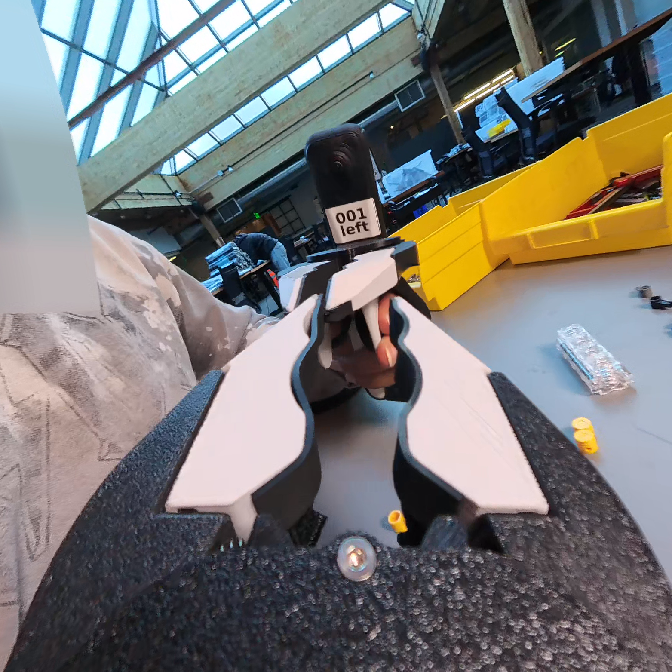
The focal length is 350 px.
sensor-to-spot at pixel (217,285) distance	410.8 centimetres
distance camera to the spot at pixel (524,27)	409.0 centimetres
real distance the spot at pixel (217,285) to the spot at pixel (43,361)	411.4 centimetres
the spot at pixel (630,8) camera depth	425.3 centimetres
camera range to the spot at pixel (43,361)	21.3 centimetres
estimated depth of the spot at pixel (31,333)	21.4 centimetres
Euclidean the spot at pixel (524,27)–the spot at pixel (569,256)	556.1 centimetres
